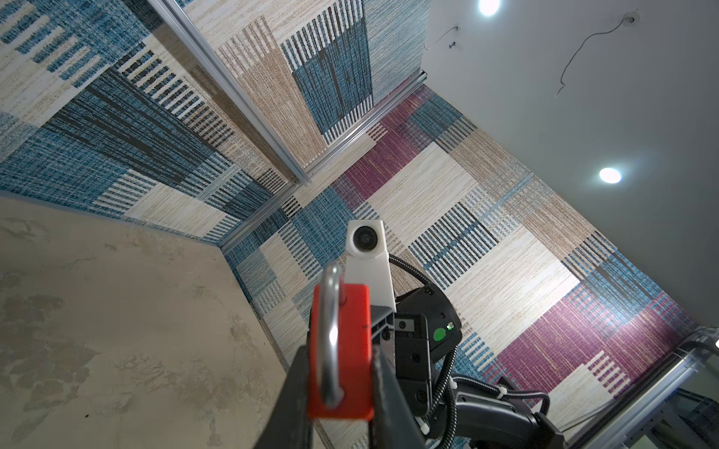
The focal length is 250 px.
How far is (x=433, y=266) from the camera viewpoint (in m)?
0.766

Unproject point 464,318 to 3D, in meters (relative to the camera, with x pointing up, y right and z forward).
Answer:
(-0.271, 0.340, 0.719)

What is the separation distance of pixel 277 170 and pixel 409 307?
2.183 ft

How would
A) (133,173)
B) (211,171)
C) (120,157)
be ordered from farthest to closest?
(211,171) > (133,173) > (120,157)

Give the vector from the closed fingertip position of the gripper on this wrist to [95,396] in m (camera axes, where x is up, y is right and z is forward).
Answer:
(-0.170, -0.326, 0.235)

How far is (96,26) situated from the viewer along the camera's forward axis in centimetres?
35.9

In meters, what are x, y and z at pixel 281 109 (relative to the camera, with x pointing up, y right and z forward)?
(0.262, -0.167, 0.654)

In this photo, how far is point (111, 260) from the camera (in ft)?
1.576

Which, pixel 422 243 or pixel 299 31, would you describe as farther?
pixel 422 243

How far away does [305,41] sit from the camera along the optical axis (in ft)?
1.823

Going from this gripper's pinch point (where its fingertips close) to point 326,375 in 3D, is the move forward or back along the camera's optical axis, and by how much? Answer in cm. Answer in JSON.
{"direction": "back", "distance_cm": 2.2}

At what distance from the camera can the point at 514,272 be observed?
71.6cm

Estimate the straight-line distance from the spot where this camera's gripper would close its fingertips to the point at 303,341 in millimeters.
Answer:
791

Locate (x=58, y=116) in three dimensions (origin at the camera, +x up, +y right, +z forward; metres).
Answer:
(0.151, -0.459, 0.402)

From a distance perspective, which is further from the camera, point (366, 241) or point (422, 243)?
point (422, 243)

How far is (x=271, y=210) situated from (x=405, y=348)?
0.802m

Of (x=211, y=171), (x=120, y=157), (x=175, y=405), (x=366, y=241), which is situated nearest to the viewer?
(x=366, y=241)

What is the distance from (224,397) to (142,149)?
50.0 cm

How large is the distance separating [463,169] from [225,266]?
83.1 cm

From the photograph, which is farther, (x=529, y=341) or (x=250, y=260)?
(x=250, y=260)

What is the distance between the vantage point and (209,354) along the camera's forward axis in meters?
0.535

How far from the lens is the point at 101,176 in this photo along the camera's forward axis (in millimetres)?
505

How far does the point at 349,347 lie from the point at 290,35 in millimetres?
608

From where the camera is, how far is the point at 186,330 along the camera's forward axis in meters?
0.523

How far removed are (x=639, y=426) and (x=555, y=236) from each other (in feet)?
1.419

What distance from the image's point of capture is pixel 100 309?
15.93 inches

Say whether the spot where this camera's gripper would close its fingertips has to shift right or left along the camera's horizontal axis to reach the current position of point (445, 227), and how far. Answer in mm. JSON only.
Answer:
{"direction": "right", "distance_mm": 313}
